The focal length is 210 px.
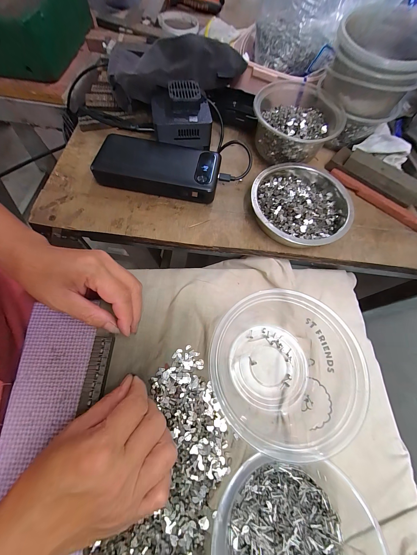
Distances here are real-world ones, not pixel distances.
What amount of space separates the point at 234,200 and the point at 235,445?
11.07 inches

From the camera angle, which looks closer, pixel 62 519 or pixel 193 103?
pixel 62 519

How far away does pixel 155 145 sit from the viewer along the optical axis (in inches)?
11.33

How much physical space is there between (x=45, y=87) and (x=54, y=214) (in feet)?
1.112

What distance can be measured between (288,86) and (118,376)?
0.424m

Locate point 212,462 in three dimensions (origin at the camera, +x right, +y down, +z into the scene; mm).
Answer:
(3, 169, 197)

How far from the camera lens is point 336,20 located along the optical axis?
29.0 centimetres

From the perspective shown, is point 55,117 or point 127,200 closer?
point 127,200

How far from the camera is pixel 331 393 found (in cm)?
24.1

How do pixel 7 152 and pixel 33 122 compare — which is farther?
pixel 7 152

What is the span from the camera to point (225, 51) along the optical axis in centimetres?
31.3

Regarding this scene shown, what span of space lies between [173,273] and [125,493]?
20.3 centimetres

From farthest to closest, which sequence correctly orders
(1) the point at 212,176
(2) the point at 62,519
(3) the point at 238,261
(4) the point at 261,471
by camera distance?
(3) the point at 238,261 → (1) the point at 212,176 → (4) the point at 261,471 → (2) the point at 62,519

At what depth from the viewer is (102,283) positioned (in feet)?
0.620

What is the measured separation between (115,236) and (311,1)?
0.378 meters

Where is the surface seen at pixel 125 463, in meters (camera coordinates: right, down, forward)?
(-0.057, 0.128, 0.148)

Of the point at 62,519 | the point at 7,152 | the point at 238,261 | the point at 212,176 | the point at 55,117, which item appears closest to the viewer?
the point at 62,519

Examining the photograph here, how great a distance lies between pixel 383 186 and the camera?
0.290 meters

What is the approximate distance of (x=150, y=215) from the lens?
271 millimetres

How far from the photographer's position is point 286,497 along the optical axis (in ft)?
0.608

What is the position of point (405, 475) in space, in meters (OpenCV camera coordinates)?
(0.195, 0.197, 0.214)

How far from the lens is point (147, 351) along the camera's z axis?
23.2cm

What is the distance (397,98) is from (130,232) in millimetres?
367
